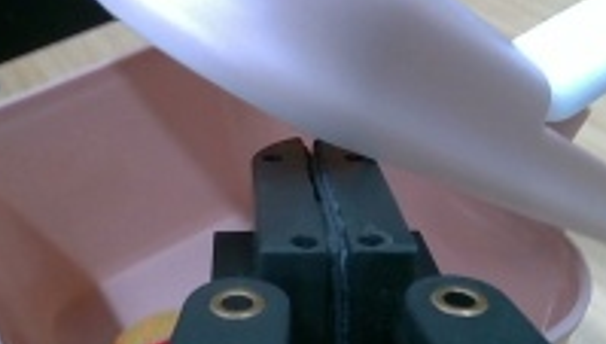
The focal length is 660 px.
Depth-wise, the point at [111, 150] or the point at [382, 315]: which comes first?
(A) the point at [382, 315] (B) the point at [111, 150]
(A)
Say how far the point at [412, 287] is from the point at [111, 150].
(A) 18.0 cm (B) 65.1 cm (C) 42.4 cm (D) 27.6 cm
(D)
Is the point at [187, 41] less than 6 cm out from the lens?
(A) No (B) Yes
(A)
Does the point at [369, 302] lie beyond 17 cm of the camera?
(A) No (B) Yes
(A)
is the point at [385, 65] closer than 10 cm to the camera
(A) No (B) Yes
(B)
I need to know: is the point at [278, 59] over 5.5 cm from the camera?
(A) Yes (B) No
(A)
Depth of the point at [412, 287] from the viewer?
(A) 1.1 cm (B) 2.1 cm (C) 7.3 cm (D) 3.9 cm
(C)
